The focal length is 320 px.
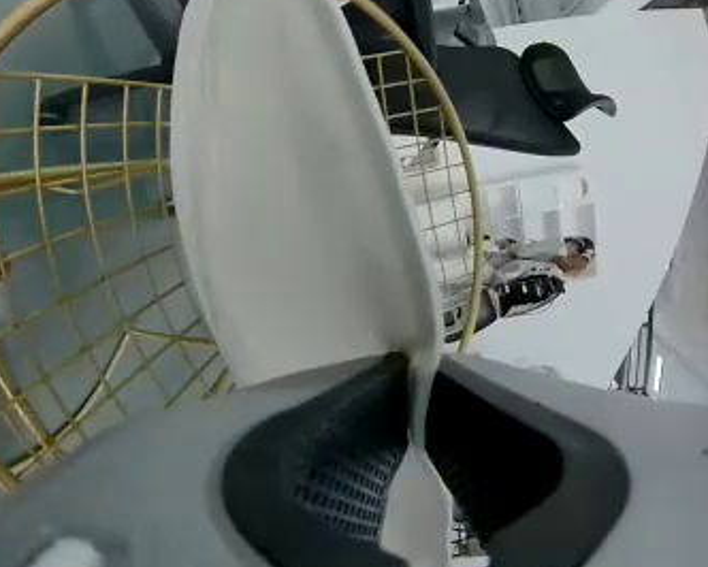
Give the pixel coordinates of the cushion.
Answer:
(286, 152)

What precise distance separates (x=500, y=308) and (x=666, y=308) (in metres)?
4.165

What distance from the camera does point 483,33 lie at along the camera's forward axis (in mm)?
1031

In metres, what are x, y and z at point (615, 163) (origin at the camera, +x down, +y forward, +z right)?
(-0.923, 2.060, 2.215)

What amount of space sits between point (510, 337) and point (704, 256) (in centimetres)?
361.7

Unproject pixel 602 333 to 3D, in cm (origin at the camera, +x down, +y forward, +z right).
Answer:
(61.7, 266.5, 236.7)

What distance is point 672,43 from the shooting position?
1.503 m

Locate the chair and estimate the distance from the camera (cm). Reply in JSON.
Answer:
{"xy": [506, 103], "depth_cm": 57.2}

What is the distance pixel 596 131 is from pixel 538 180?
71.4cm

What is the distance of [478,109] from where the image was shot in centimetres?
55.5

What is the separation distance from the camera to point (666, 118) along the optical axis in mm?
1785

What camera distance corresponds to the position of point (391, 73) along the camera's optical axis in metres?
0.319

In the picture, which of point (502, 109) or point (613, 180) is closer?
point (502, 109)

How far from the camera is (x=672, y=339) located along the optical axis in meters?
3.626

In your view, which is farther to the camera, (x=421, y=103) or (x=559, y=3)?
(x=559, y=3)

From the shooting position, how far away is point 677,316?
350.8 centimetres

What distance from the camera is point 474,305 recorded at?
42.9cm

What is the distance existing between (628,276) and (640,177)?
92.5 cm
